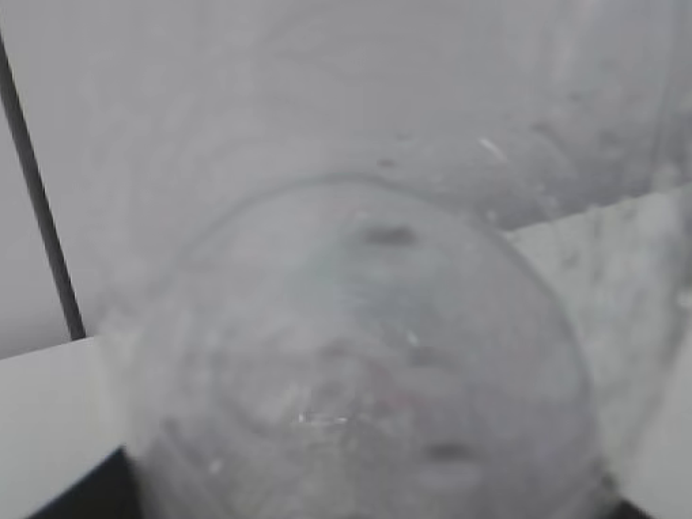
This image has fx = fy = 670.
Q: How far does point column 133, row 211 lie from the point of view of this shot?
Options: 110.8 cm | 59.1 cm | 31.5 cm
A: 31.5 cm
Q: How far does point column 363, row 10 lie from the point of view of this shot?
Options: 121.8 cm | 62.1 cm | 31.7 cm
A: 31.7 cm
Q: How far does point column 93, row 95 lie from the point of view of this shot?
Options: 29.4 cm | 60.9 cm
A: 29.4 cm
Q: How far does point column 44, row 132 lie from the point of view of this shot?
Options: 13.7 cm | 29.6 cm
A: 29.6 cm
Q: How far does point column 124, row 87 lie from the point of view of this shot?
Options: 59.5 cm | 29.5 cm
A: 29.5 cm
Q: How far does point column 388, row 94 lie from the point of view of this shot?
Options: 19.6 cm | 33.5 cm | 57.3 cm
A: 33.5 cm
